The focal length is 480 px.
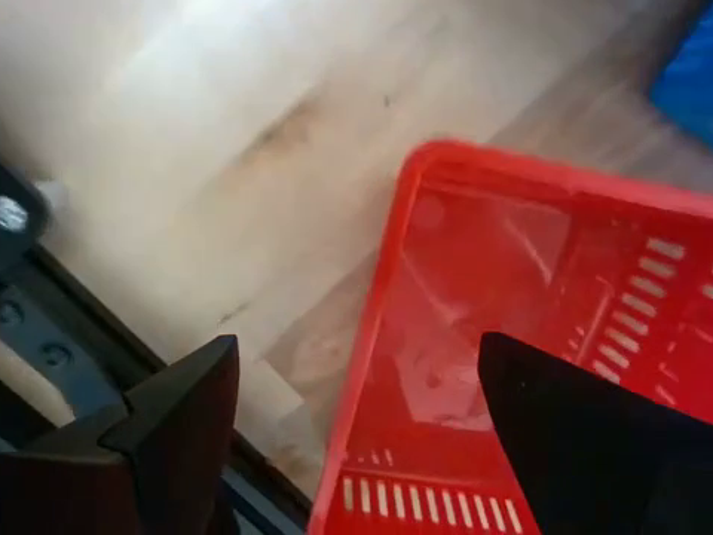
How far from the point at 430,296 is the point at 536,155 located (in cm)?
6.1

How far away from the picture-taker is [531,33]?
0.508ft

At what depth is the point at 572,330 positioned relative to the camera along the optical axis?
0.195 m

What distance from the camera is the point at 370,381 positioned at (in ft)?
0.636

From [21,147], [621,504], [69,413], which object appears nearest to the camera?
[621,504]

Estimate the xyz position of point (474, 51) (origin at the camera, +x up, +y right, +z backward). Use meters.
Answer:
(0.068, 0.037, -0.155)

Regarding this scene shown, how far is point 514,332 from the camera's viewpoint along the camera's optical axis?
0.193 m

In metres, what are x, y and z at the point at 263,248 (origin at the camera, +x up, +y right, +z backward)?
(0.007, -0.033, -0.169)

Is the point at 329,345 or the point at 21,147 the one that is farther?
the point at 329,345

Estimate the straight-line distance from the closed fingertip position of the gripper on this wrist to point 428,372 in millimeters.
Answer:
93

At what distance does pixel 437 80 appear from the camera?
0.512 ft

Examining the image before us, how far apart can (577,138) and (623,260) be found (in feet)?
0.166

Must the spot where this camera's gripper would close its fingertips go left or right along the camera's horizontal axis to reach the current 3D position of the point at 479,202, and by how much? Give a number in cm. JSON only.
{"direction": "right", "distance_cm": 4.2}

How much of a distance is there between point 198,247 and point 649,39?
16.2cm

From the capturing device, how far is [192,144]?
0.154m

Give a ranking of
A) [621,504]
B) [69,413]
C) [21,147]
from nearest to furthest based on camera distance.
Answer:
[621,504], [21,147], [69,413]

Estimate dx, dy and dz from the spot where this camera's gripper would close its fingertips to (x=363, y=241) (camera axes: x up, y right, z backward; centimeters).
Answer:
(2.9, 0.2, -6.3)

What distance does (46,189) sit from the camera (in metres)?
0.152

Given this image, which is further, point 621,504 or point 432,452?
point 432,452

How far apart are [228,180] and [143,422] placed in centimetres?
10.9

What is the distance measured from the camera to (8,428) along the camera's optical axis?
0.168 m

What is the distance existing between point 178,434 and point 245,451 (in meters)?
0.139

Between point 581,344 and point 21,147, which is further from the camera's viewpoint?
point 581,344

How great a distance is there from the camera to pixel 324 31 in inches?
5.78

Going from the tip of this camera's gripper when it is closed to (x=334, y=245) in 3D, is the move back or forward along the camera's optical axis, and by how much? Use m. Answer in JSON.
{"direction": "forward", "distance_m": 0.062}

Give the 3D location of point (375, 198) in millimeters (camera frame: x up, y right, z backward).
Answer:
(24, 6, -167)

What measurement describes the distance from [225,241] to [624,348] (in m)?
0.155
